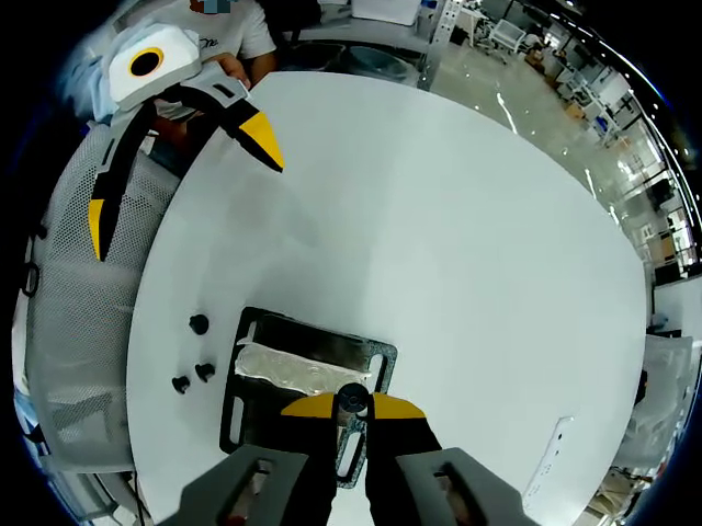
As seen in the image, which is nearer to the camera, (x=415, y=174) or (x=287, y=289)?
(x=287, y=289)

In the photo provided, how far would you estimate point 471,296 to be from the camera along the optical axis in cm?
20.4

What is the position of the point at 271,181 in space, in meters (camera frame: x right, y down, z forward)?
(-0.086, -0.102, 0.214)

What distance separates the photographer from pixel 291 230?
0.670 feet

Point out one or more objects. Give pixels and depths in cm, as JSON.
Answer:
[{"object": "held stopper", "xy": [351, 398], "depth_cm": 11.4}]

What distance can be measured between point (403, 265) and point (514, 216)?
0.17 m

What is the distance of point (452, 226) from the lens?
8.55 inches

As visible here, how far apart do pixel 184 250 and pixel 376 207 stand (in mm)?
203

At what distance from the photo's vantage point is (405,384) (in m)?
0.18

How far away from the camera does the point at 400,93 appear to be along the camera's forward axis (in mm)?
260

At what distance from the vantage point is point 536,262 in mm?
220

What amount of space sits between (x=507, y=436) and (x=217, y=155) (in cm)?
48.5

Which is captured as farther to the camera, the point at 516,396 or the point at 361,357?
the point at 516,396

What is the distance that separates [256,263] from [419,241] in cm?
15.3

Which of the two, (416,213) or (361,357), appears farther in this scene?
(416,213)

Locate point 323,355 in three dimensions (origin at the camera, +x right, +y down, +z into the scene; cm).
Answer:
(-2.0, 4.9, 14.3)

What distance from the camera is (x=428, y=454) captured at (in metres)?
0.05

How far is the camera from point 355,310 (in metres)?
0.19
